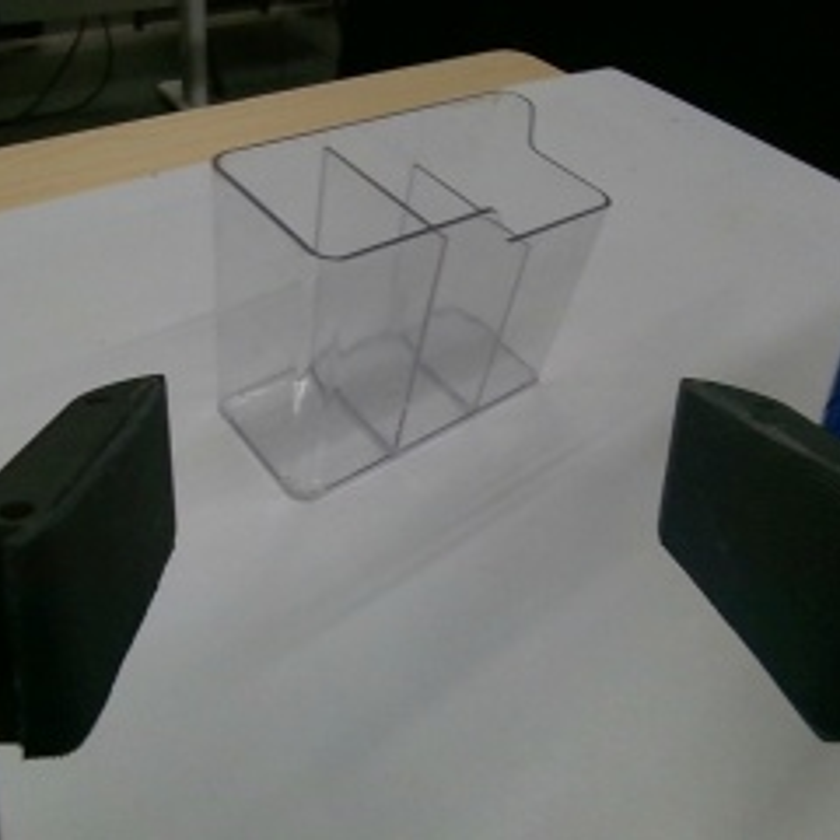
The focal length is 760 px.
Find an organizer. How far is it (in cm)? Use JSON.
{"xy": [358, 376], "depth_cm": 23.6}
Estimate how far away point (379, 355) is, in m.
0.235
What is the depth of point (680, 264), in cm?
40.5
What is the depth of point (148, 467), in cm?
9.4
